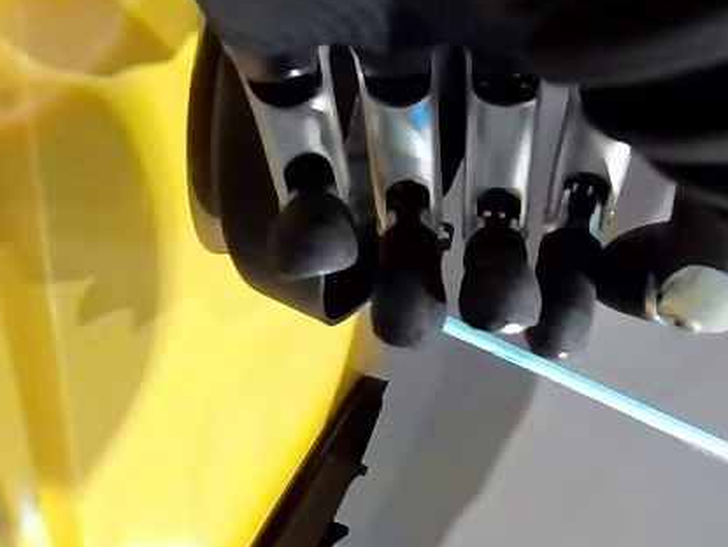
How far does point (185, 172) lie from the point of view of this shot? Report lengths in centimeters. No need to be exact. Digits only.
19
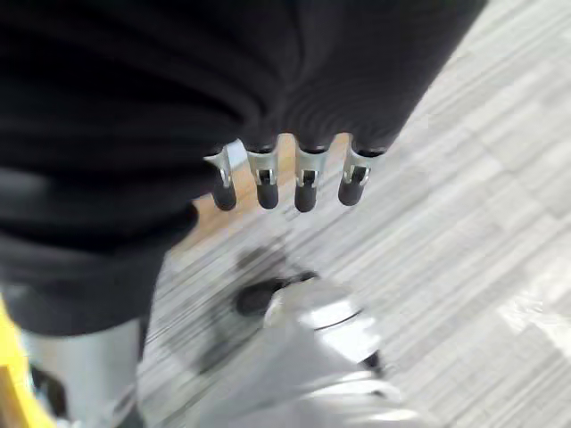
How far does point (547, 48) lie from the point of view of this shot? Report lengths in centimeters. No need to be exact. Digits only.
68
